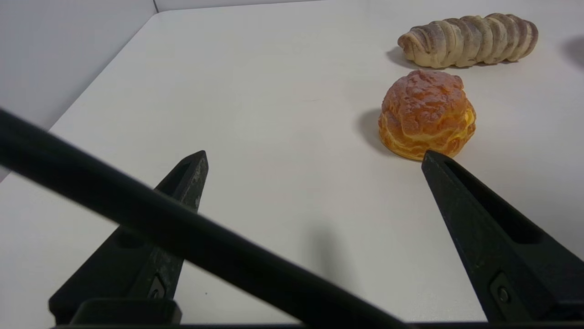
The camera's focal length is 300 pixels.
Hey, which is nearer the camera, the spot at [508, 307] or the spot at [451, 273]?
The spot at [508, 307].
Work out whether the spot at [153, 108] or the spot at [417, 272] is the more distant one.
The spot at [153, 108].
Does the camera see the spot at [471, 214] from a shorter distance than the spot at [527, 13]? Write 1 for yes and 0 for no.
1
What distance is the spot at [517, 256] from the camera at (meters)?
0.072 meters.
